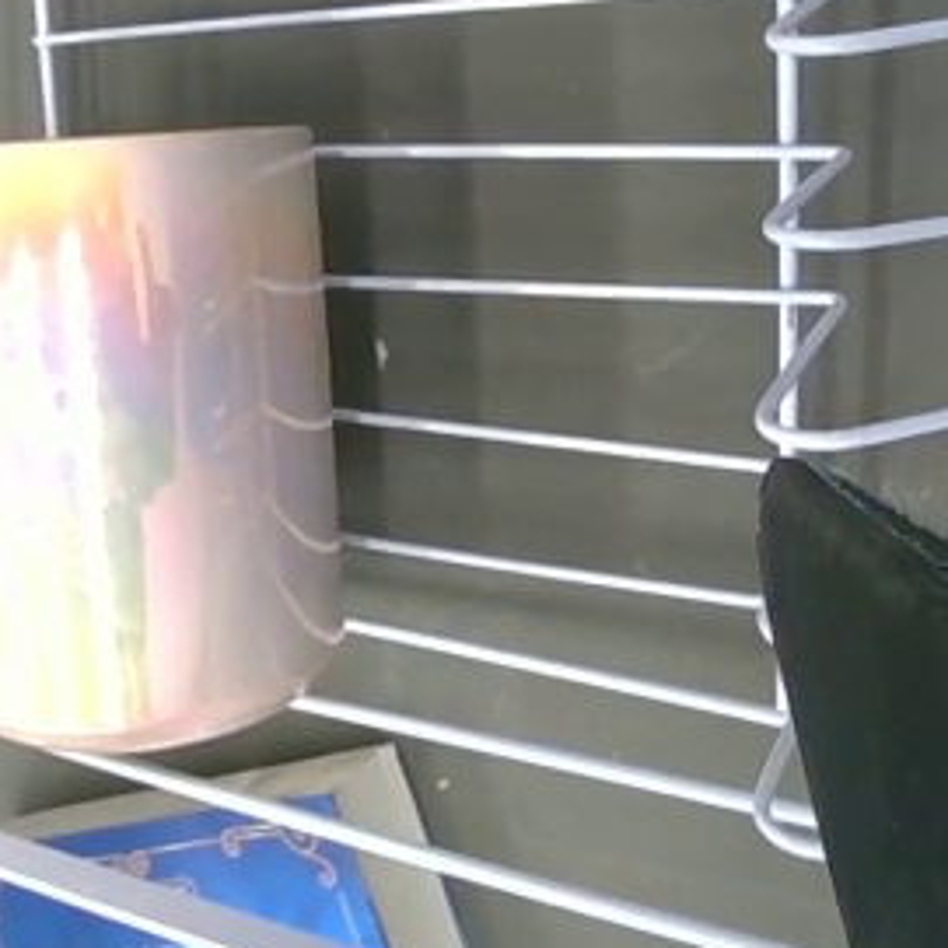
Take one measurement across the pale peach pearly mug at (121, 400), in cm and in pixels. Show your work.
Physical size ~ 11.2 cm
Edges: (98, 138), (152, 748)
Size in the image = sqrt((152 - 98)**2 + (748 - 138)**2) = 612 px
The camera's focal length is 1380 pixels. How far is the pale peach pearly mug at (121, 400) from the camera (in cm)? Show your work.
Distance = focal length * physical size / size in the image = 1380 * 11.2 / 612 = 25.3 cm
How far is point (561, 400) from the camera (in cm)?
30.6
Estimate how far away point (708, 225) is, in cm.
28.4
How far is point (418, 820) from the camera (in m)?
0.336
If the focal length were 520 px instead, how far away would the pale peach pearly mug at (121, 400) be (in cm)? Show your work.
Distance = focal length * physical size / size in the image = 520 * 11.2 / 612 = 9.5 cm
